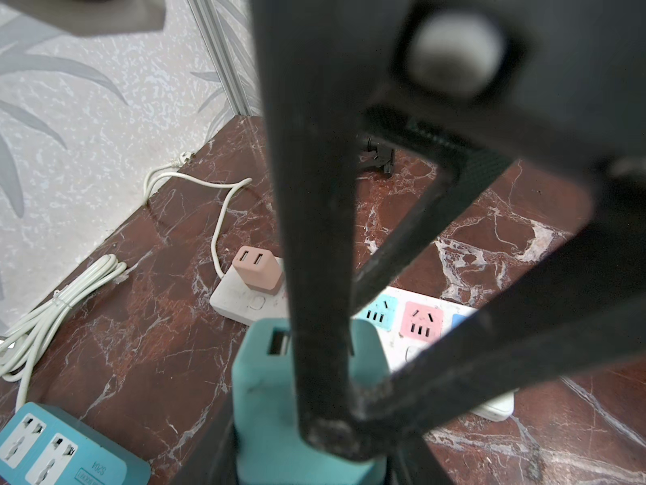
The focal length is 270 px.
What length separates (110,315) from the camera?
363 mm

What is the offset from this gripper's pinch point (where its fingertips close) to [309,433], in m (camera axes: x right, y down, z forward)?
(0.000, -0.016, -0.041)

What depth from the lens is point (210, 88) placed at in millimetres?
635

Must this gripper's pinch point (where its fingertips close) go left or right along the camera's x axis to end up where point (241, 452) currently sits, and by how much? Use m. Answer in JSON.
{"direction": "left", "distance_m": 0.018}

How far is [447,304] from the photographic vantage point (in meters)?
0.262

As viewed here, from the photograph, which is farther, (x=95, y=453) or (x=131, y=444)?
(x=131, y=444)

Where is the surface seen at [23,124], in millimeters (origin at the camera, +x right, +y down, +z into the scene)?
(-430, -159, 378)

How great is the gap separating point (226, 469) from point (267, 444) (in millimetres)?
12

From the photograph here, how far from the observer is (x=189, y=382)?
0.289 m

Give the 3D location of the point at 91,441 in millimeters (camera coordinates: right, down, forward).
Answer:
(-210, 168, 241)

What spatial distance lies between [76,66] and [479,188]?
59.9 cm

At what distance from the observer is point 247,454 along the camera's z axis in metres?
0.070

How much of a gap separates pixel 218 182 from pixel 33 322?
314 millimetres

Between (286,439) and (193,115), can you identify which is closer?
(286,439)

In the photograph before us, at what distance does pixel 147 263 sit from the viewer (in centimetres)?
41.1

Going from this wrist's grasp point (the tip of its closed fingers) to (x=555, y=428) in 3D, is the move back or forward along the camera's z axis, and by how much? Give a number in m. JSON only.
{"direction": "forward", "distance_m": 0.124}

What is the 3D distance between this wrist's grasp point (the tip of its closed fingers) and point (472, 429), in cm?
20.4

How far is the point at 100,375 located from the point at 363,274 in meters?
0.372

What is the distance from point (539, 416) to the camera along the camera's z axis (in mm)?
225

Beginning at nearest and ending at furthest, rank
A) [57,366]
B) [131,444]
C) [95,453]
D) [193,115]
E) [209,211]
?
[95,453] → [131,444] → [57,366] → [209,211] → [193,115]

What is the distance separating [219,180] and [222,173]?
0.84 inches

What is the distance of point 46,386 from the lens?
315 mm

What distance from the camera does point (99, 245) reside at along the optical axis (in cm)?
45.5

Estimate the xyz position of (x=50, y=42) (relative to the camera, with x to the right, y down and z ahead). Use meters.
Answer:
(-0.400, -0.274, 0.386)

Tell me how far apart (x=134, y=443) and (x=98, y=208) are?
15.49 inches

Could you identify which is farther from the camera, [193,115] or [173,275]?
[193,115]

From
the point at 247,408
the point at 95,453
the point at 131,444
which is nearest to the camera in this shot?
the point at 247,408
